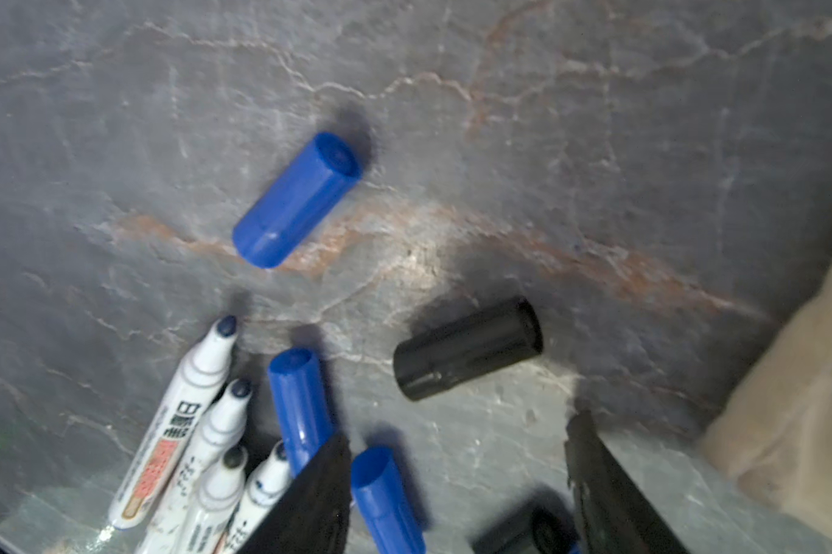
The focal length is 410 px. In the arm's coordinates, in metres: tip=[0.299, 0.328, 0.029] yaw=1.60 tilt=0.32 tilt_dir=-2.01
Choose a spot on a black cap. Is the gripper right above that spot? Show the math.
Black cap: pixel (489, 339)
Spot straight below the gripper: (474, 404)
Offset right in the image ~ 0.006 m
Offset up in the image ~ 0.026 m
Image right, in the arm's axes = (cos(yaw), sin(yaw)) = (cos(1.60), sin(1.60)) = (-0.029, 1.000)
Image up, in the arm's axes = (-sin(yaw), cos(yaw)) = (-1.000, -0.029)
Move = offset right * image right + offset up * image up = 0.006 * (-0.029, 1.000) + 0.026 * (-1.000, -0.029) = (-0.026, 0.005) m
Target = tip + move = (0.299, 0.328) + (-0.026, 0.005) = (0.273, 0.333) m
Distance to move = sqrt((-0.026)**2 + 0.005**2) = 0.026 m
Lined up (within 0.02 m)? 0.026 >= 0.02, so no
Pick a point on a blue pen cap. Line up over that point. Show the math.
Blue pen cap: pixel (322, 172)
Spot straight below the gripper: (474, 404)
Offset right in the image ~ -0.030 m
Offset up in the image ~ 0.059 m
Image right, in the arm's axes = (cos(yaw), sin(yaw)) = (cos(1.60), sin(1.60)) = (-0.029, 1.000)
Image up, in the arm's axes = (-sin(yaw), cos(yaw)) = (-1.000, -0.029)
Move = offset right * image right + offset up * image up = -0.030 * (-0.029, 1.000) + 0.059 * (-1.000, -0.029) = (-0.058, -0.032) m
Target = tip + move = (0.299, 0.328) + (-0.058, -0.032) = (0.241, 0.296) m
Distance to move = sqrt((-0.058)**2 + (-0.032)**2) = 0.066 m
Lined up to begin with (within 0.02 m)? 0.066 >= 0.02, so no
